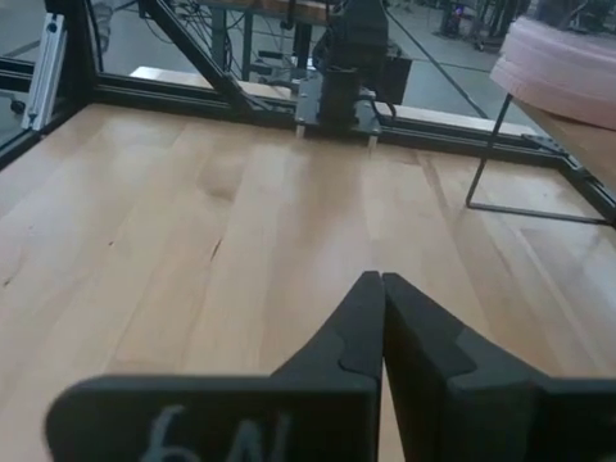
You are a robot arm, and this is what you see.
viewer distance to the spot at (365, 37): 53.8 cm
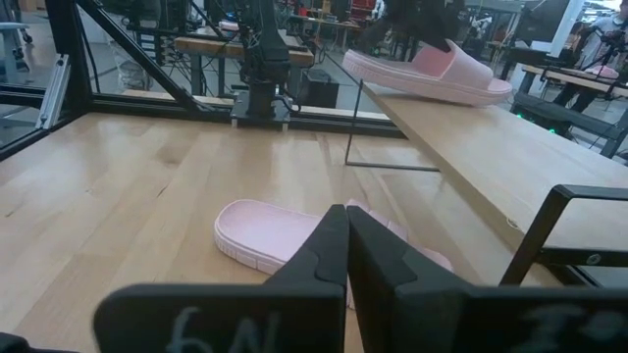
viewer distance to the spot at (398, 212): 46.7 cm
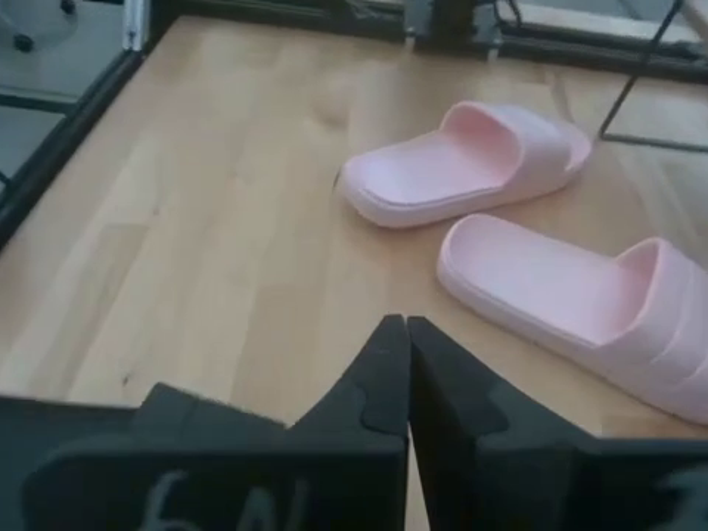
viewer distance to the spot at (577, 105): 56.7 cm
